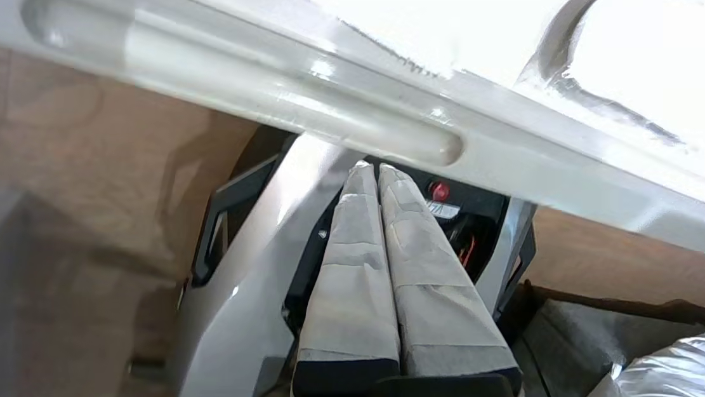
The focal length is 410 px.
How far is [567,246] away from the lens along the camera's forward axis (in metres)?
1.134

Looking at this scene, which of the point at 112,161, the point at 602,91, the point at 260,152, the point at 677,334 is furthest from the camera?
the point at 677,334

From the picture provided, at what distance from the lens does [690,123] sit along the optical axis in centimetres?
41.3

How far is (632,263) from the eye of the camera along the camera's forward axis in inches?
50.28

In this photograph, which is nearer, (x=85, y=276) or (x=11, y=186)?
(x=11, y=186)

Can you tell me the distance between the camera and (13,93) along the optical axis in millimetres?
581

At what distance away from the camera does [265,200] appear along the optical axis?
526 millimetres

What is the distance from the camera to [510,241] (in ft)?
2.236

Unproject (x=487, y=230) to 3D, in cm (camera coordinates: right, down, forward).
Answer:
(22.1, 5.3, 68.5)

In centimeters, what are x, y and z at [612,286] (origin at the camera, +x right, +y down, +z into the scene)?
(81.3, 27.7, 130.7)

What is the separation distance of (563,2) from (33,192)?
777mm

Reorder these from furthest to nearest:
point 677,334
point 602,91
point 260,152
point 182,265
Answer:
1. point 677,334
2. point 182,265
3. point 260,152
4. point 602,91

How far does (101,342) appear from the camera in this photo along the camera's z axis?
827 mm

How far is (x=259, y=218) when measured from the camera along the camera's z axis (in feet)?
1.752

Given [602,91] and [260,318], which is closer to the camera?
[602,91]

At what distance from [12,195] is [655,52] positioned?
84.6cm

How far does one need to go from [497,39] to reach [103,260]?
29.46 inches

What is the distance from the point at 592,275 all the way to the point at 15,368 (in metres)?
1.460

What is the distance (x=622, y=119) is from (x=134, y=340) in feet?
3.048

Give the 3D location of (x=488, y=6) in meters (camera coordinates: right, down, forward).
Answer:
(0.107, -0.152, 0.327)

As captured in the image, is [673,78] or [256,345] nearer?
[673,78]

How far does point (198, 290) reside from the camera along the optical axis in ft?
1.884

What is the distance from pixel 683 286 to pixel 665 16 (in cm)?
149.1
